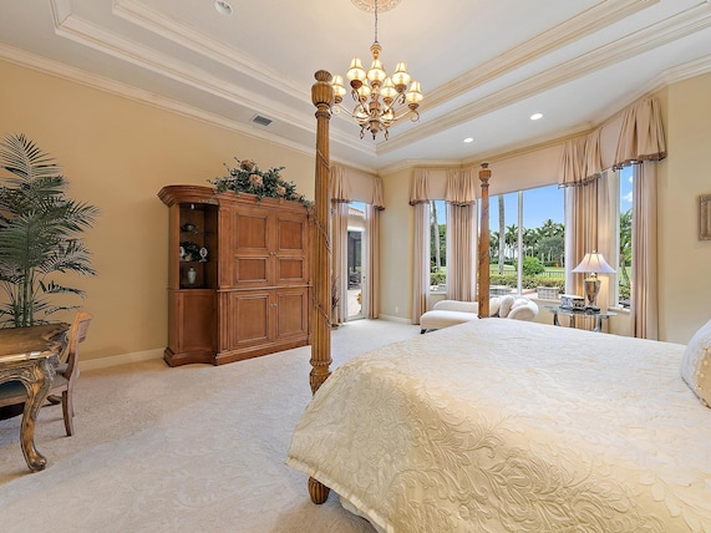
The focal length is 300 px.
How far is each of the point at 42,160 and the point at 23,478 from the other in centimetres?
296

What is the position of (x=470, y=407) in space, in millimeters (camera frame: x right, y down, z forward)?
(413, 504, 1054)

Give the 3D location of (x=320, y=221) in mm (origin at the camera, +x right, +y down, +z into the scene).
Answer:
(-184, -249, 1659)

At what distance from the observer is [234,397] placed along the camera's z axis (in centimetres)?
278

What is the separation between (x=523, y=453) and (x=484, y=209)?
2.75 m

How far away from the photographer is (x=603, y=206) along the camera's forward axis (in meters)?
3.98

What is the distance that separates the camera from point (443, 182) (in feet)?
19.1

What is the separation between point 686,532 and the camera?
0.61m

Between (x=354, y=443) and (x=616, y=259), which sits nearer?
(x=354, y=443)

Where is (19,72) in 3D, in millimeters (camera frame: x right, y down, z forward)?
(-3295, -1907, 3121)

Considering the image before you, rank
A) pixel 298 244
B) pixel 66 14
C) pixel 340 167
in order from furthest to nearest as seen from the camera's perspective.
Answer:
pixel 340 167
pixel 298 244
pixel 66 14

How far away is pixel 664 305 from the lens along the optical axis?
308cm

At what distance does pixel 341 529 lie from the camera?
1410mm

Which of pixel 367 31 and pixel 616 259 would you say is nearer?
pixel 367 31

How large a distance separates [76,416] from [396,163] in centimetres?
574

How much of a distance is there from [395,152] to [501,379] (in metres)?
4.95

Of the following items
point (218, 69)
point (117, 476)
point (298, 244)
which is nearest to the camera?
point (117, 476)

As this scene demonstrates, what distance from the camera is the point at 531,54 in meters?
3.13

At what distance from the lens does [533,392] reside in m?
1.14

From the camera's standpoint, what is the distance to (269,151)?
485 centimetres

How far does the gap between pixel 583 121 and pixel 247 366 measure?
221 inches

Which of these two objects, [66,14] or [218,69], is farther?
[218,69]

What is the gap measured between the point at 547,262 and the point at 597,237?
985mm
